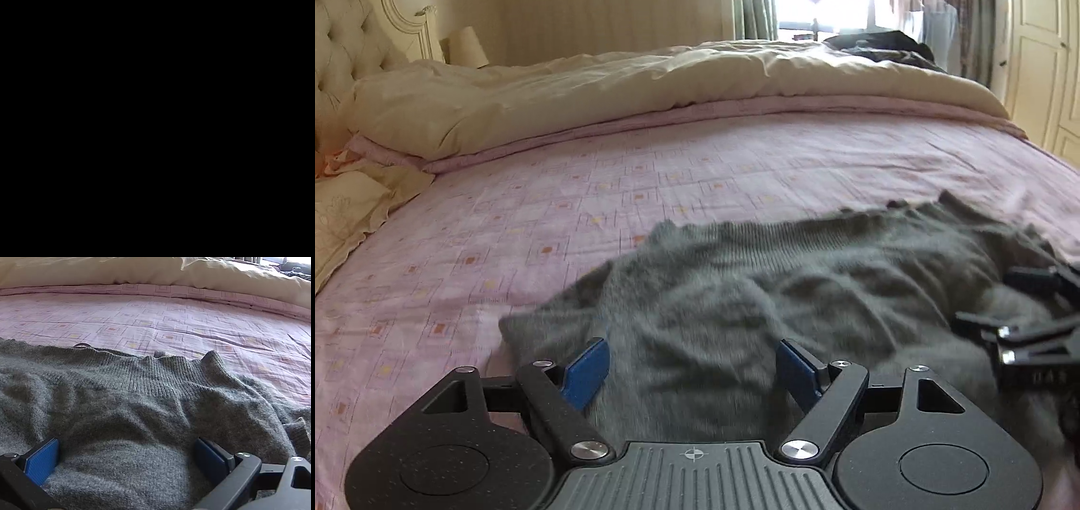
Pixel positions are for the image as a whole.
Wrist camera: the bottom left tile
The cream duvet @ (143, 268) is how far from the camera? About 56.3cm.
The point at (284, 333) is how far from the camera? About 40.6cm.
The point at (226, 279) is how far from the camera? About 55.4cm.
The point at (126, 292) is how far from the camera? About 57.9cm.
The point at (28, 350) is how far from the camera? About 23.8cm.
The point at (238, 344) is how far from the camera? About 32.2cm.
